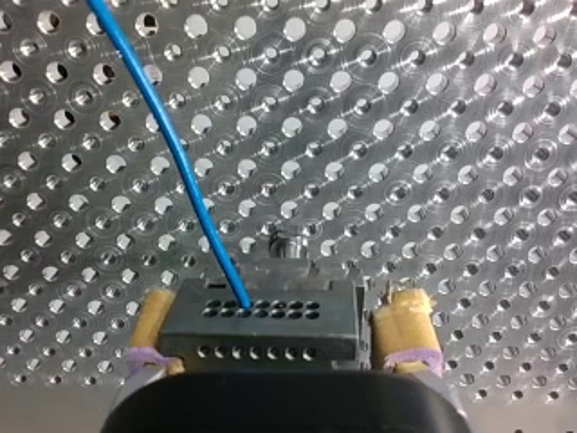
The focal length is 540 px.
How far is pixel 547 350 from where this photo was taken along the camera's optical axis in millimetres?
293

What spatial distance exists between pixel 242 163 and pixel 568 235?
0.158 metres

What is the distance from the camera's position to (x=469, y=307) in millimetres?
280

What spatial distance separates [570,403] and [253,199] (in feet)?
0.705

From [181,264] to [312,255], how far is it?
0.217ft

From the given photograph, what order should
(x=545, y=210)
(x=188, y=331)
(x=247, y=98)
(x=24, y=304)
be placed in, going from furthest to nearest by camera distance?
(x=24, y=304)
(x=545, y=210)
(x=247, y=98)
(x=188, y=331)

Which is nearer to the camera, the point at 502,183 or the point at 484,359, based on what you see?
the point at 502,183

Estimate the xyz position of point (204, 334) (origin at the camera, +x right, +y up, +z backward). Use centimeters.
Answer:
(-2.0, -2.9, -13.1)

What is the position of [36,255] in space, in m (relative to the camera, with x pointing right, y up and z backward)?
(-0.125, -0.019, -0.269)

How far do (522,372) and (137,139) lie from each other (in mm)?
235

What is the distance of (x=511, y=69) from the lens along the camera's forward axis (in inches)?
9.00

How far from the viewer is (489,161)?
0.806 feet

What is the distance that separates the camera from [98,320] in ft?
0.937

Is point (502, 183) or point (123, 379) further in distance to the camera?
point (123, 379)

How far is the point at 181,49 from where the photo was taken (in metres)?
0.226

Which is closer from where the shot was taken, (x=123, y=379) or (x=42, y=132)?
(x=42, y=132)

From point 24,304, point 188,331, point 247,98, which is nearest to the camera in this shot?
point 188,331

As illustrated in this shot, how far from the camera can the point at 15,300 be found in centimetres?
28.1

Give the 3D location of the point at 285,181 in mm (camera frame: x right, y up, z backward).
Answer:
(-1, 16, -251)

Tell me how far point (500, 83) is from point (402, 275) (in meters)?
0.099

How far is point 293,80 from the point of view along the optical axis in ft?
0.758

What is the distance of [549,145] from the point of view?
24.2 centimetres

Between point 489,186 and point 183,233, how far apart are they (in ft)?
0.477
